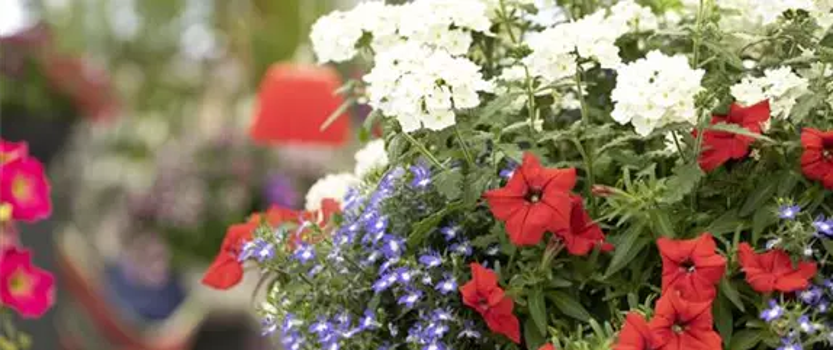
**How long is the cluster of small white blossom at <423, 86> from one end to the other? Tell me briefly.**
Roughly 6.8 cm at its longest.

**How far from the camera would you say the cluster of small white blossom at <423, 86> is? Tell me briefly.**
I'd estimate 111.4 cm.

